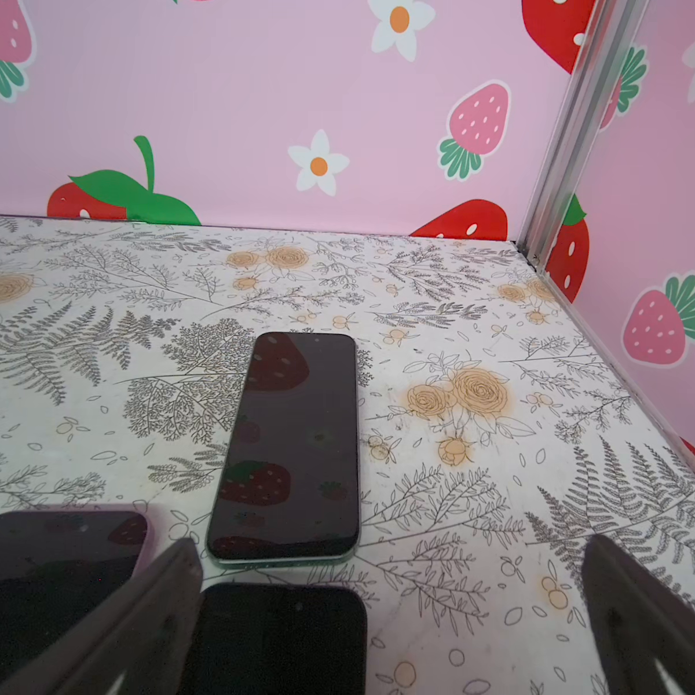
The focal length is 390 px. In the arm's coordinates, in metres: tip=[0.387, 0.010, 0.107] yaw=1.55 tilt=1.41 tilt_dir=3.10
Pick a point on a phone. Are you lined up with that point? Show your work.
Phone: at (284, 517)
Going straight down, the gripper lands at: (365, 683)
Error right in the picture ≈ -0.043 m
Error up in the picture ≈ 0.059 m
Picture right, in the arm's axes = (cos(yaw), sin(yaw)) = (cos(1.55), sin(1.55)) = (0.021, 1.000)
Picture up, in the arm's axes = (-sin(yaw), cos(yaw)) = (-1.000, 0.021)
Move = error right * picture right + error up * picture up = -0.043 * (0.021, 1.000) + 0.059 * (-1.000, 0.021) = (-0.060, -0.042) m
Target = tip + move = (0.387, 0.010) + (-0.060, -0.042) = (0.327, -0.032) m
Length of the move = sqrt((-0.060)^2 + (-0.042)^2) = 0.073 m
Lined up (within 0.02 m)? 0.073 >= 0.02, so no
